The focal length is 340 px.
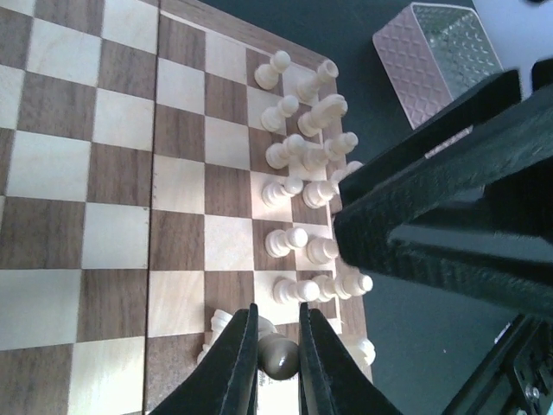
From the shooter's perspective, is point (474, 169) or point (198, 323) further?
point (198, 323)

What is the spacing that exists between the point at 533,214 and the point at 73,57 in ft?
0.714

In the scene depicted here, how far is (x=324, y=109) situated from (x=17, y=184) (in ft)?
0.558

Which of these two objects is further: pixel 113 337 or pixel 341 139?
pixel 341 139

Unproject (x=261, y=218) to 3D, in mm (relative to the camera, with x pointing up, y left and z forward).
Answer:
(-5, 10, 206)

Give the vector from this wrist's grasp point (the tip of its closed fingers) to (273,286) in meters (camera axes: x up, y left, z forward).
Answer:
(-0.012, 0.003, 0.103)

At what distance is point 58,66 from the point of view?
164mm

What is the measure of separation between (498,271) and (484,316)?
33.0 cm

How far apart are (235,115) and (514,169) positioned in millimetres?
169

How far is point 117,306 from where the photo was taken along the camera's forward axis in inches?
5.97

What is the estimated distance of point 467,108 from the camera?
12.4cm

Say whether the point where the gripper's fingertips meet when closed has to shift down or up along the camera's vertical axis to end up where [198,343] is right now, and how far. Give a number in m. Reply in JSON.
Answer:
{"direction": "down", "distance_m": 0.033}

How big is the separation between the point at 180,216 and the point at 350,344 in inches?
4.43

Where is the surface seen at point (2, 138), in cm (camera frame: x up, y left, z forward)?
(3.1, 11.9, 14.4)

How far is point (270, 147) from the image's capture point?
21.8 centimetres

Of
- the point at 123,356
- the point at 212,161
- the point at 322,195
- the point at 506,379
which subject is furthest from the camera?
the point at 506,379

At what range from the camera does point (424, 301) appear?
308mm

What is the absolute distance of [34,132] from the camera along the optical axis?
151mm

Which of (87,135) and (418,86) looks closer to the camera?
(87,135)

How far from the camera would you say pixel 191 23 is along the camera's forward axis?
0.213 metres

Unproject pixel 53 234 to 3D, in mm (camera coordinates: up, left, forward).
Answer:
(-11, 97, 145)

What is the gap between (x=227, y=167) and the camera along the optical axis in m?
0.201

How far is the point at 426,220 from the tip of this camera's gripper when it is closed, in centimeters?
8.0

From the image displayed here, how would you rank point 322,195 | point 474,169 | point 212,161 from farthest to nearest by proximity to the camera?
point 322,195
point 212,161
point 474,169

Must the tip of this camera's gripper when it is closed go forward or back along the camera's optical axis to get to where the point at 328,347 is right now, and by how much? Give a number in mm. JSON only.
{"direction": "back", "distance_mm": 28}

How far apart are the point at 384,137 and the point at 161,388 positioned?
0.288 metres

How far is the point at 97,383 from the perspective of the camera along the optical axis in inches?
5.52
